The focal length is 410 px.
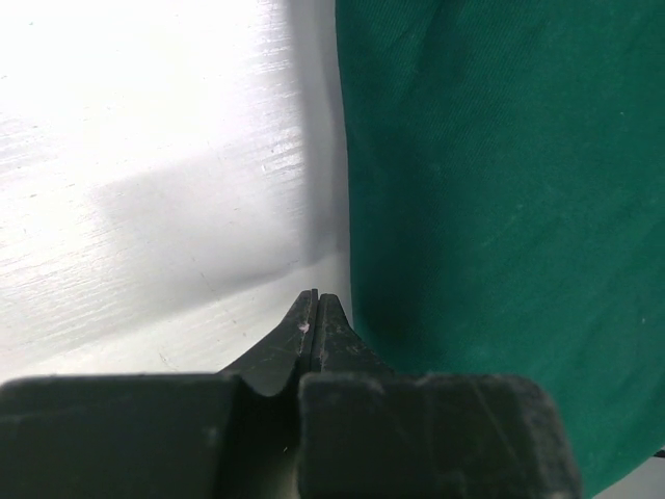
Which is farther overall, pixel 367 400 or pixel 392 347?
pixel 392 347

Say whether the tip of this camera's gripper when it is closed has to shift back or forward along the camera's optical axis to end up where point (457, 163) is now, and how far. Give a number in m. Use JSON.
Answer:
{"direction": "back", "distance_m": 0.028}

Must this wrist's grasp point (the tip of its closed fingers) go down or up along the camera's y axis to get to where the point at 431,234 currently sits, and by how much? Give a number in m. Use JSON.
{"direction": "up", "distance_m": 0.023}

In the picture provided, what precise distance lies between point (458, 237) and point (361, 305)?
0.048 metres

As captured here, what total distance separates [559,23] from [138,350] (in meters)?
0.177

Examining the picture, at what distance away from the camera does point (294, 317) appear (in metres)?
0.114

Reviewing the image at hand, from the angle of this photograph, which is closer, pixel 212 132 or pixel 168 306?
pixel 212 132

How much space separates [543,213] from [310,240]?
8.4cm

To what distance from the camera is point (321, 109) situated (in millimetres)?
137

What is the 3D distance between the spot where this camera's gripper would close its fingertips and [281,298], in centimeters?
2.5

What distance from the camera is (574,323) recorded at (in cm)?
16.7

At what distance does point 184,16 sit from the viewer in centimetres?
11.0

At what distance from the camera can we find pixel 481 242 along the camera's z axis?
5.15 inches

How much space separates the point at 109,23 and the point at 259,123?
47 mm

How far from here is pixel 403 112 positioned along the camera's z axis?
0.119m

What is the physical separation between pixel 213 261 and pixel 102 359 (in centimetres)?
5.6

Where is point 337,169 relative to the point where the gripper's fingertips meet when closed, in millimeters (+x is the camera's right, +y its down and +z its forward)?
(6, -48, 1)

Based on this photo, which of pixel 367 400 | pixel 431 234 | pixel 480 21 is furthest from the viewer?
pixel 431 234

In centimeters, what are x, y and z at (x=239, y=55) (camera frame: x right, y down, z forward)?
(-2.8, -5.9, 12.0)

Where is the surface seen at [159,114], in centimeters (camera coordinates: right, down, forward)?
(-5.2, -4.2, 11.9)

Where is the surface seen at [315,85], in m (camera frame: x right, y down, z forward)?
(-0.007, -0.055, 0.133)

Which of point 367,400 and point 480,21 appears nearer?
point 367,400

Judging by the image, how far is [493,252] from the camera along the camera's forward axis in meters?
0.133

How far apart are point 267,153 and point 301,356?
3.01 inches

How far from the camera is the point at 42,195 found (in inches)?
4.64

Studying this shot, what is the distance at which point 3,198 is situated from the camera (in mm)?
115

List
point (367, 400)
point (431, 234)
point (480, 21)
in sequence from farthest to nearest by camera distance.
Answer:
point (431, 234) > point (480, 21) > point (367, 400)
